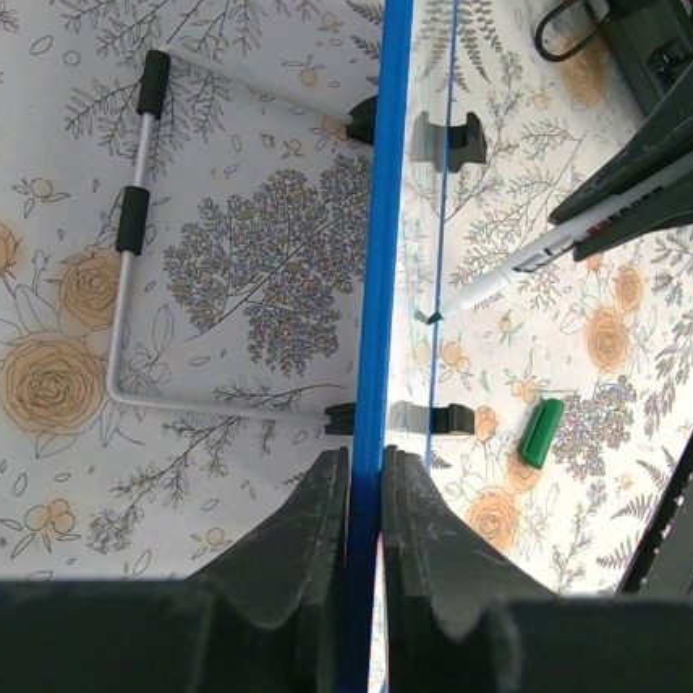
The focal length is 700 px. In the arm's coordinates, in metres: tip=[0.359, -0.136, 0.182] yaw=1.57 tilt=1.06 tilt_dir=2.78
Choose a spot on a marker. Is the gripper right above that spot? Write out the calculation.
Marker: at (595, 219)
Spot straight below the gripper: (165, 455)
Gap right in the image: about 0.114 m
Gap up in the image: about 0.085 m
Image right, in the arm's axes = (cos(yaw), sin(yaw)) = (cos(1.57), sin(1.57)) = (0.001, 1.000)
Image up, in the arm's axes = (-sin(yaw), cos(yaw)) = (-1.000, 0.001)
Move = gap right * image right + gap up * image up = 0.114 * (0.001, 1.000) + 0.085 * (-1.000, 0.001) = (-0.085, 0.114) m
New position = tip + move = (0.359, -0.136) + (-0.085, 0.114) = (0.274, -0.022) m
Distance to move = sqrt((-0.085)^2 + 0.114^2) = 0.142 m
Lined up (within 0.02 m)? 0.142 >= 0.02, so no
